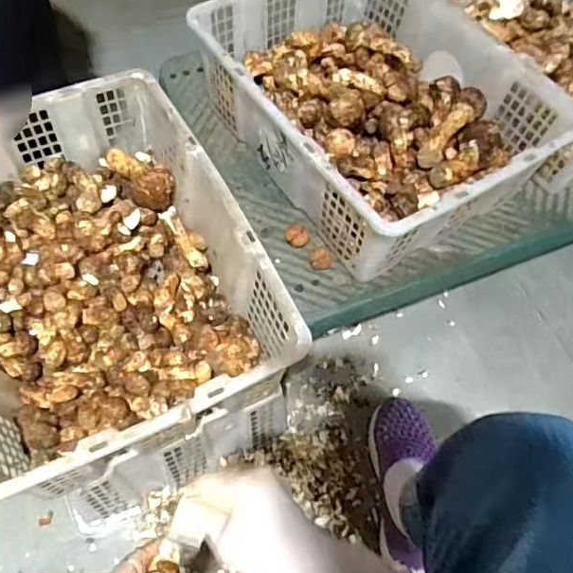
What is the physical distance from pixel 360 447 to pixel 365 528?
114 millimetres

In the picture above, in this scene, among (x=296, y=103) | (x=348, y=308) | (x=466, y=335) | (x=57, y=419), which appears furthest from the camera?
(x=466, y=335)

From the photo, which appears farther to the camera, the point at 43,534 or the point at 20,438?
the point at 43,534

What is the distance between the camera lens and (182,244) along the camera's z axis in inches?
29.41

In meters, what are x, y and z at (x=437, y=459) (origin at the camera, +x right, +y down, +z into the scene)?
(0.123, 0.142, 0.457)

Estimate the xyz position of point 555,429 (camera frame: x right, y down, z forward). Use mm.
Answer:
(187, 100, 395)

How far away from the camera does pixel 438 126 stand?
31.35 inches

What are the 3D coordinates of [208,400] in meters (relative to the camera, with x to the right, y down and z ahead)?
(-0.076, 0.111, 0.533)

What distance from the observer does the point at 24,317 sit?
2.244 ft

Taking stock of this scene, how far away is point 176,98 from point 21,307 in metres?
0.44

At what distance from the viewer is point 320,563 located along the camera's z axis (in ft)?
1.16

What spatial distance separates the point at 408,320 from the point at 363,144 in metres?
0.32

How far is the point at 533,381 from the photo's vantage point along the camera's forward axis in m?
0.92

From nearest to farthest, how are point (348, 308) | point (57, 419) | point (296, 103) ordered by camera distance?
point (57, 419), point (348, 308), point (296, 103)

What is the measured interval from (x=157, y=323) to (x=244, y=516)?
1.239 feet

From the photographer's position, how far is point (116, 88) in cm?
74.7

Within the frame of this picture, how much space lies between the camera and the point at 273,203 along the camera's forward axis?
0.83m

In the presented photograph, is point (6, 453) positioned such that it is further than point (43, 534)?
No

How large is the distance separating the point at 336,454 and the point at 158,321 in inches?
13.35

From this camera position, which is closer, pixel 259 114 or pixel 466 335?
pixel 259 114

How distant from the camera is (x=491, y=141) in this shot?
0.76m

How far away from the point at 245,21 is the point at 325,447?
66.1 cm

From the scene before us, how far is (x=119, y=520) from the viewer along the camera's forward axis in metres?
0.77
